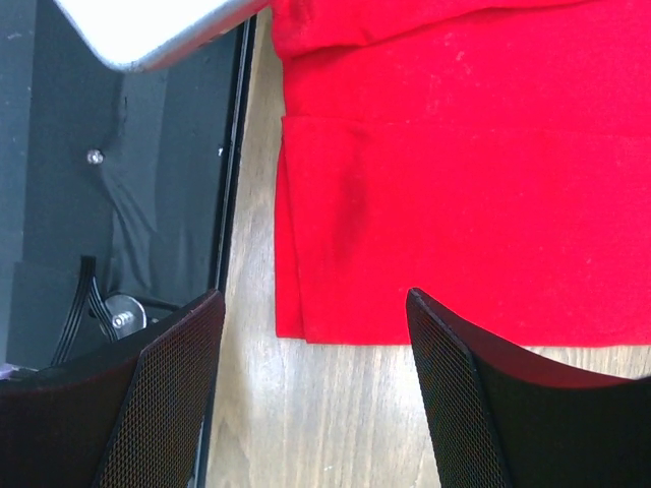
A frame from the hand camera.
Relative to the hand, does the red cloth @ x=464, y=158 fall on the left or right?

Right.

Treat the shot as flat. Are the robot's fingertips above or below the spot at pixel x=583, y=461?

Above.

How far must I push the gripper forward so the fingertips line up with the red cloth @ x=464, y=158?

91 mm.

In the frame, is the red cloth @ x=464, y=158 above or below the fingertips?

Above.

